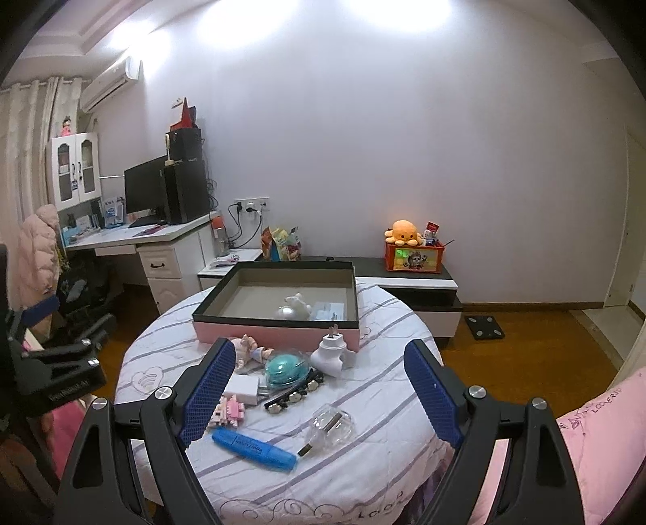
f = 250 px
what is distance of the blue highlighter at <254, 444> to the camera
22.4 cm
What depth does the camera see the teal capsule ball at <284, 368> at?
32.2 cm
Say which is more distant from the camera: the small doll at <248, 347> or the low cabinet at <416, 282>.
The low cabinet
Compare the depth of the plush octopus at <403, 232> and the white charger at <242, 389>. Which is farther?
The plush octopus
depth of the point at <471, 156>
120.2 cm
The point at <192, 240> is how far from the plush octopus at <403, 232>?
119.7 cm
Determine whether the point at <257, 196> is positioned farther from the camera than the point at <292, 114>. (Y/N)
Y
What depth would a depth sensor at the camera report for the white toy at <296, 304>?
42.7 cm
